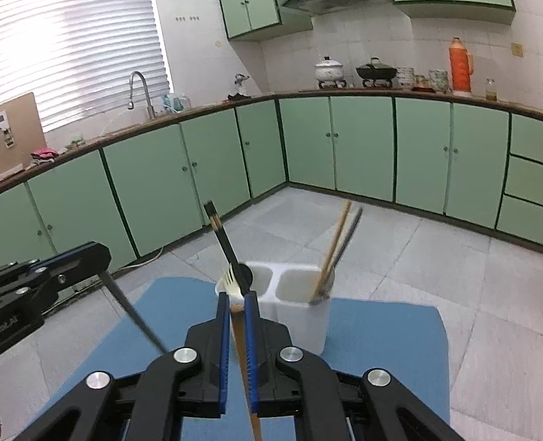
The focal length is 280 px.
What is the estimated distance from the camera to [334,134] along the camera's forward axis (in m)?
1.89

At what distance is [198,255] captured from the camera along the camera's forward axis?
5.282ft

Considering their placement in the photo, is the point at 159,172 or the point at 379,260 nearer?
the point at 379,260

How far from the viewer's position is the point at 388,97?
149.4cm

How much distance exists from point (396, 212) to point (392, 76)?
3.086 feet

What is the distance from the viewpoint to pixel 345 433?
4.5 centimetres

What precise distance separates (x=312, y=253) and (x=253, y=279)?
1.14 metres

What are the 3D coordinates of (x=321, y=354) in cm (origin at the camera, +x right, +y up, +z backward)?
(7.9, -19.9, -38.7)

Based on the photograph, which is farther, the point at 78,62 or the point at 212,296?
the point at 78,62

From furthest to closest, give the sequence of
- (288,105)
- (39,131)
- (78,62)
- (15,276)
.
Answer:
(288,105)
(78,62)
(39,131)
(15,276)

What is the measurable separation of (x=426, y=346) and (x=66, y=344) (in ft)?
4.62

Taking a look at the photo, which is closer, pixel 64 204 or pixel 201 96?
pixel 64 204

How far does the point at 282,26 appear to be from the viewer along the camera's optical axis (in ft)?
6.36

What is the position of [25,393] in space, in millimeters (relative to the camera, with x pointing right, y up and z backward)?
(-1039, -762, -692)

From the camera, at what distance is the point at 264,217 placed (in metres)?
1.95

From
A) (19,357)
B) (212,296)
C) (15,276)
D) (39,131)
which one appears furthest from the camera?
(39,131)

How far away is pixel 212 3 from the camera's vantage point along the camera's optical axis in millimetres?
1973

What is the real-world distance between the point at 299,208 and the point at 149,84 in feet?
4.80

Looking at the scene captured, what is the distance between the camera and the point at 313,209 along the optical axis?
1.98 m

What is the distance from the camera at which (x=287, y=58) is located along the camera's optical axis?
2.42 m

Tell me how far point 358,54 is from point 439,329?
223.1cm

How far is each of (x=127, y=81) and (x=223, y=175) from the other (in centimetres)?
101.2

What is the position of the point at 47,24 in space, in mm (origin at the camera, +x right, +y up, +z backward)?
(-1439, 1365, -1090)
